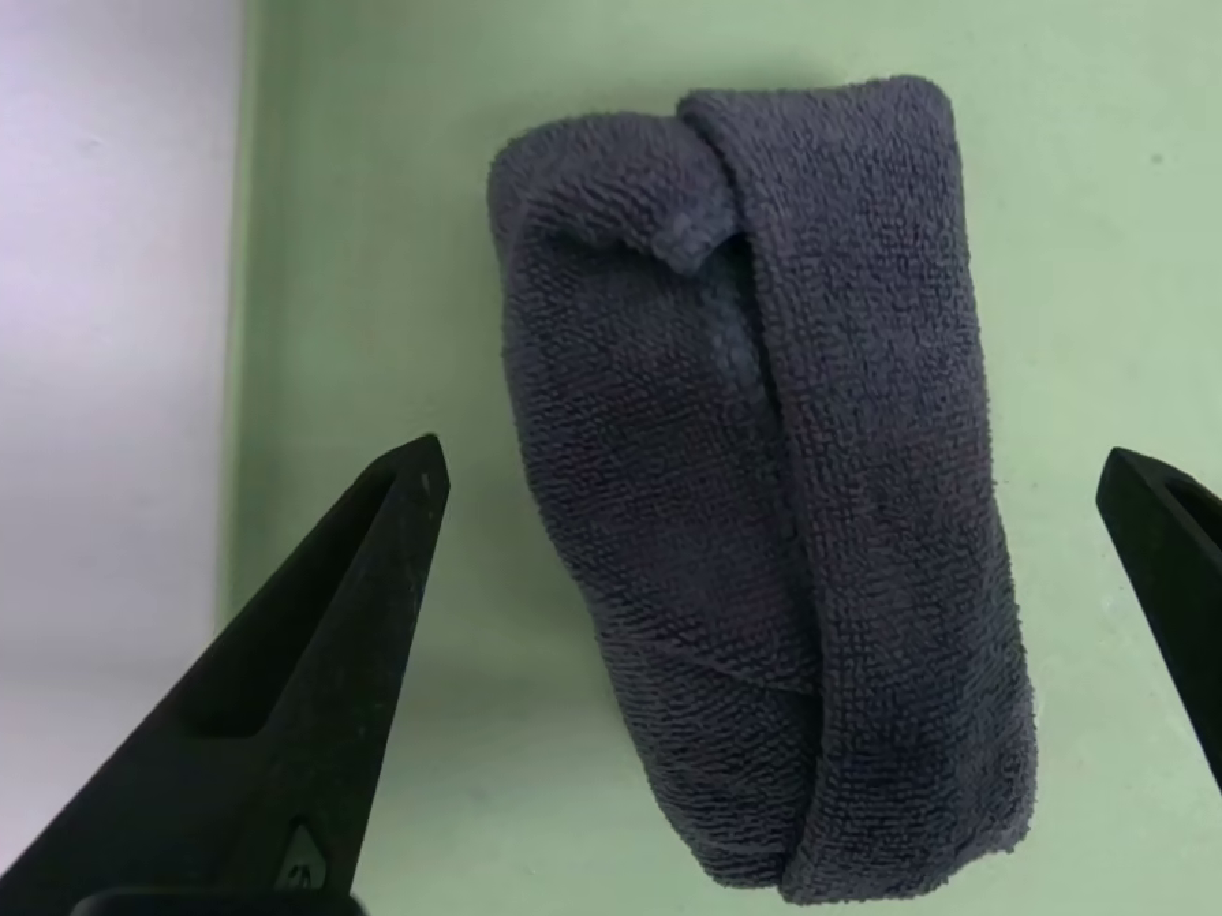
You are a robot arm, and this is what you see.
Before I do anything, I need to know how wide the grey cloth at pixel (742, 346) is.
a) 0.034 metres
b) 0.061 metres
b
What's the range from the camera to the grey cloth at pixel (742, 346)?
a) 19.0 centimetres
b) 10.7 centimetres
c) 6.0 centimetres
b
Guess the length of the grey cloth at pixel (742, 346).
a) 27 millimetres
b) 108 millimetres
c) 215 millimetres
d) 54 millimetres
b
